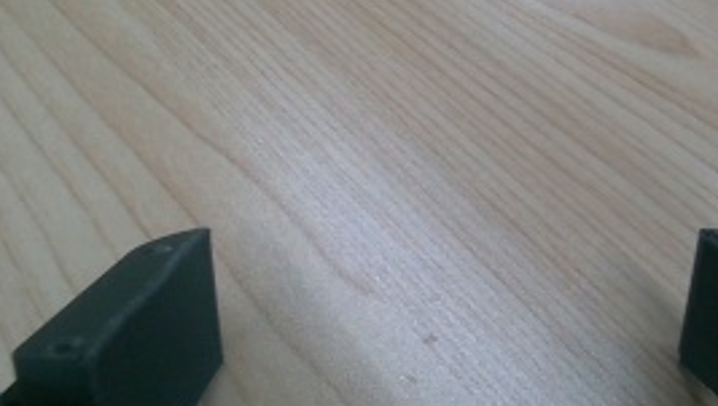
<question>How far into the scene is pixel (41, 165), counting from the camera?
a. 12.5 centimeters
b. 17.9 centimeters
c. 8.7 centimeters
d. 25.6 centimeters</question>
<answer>a.</answer>
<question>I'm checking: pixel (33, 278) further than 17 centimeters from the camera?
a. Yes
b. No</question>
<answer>b.</answer>
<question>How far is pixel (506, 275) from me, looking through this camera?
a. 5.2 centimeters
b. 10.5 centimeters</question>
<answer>b.</answer>
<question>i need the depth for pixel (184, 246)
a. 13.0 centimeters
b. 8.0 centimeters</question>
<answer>b.</answer>
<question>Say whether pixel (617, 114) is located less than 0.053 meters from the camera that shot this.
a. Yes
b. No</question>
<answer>b.</answer>
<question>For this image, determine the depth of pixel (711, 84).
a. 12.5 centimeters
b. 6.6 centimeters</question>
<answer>a.</answer>
